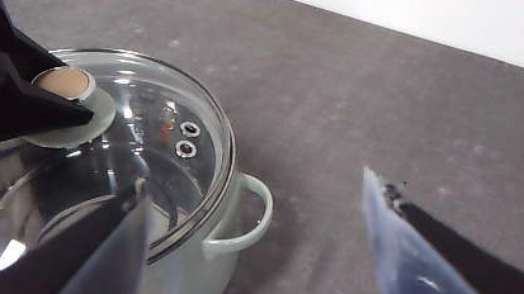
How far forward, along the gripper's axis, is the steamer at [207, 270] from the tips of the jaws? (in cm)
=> 22.9 cm
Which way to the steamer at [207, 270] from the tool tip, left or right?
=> left
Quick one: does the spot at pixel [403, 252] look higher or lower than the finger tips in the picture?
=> lower
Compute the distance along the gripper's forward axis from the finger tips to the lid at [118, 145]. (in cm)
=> 36.0 cm
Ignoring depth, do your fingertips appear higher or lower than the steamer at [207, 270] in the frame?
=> higher
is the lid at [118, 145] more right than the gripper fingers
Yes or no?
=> no
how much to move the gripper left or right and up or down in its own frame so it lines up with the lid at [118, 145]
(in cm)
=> left by 13.1 cm; down by 17.1 cm
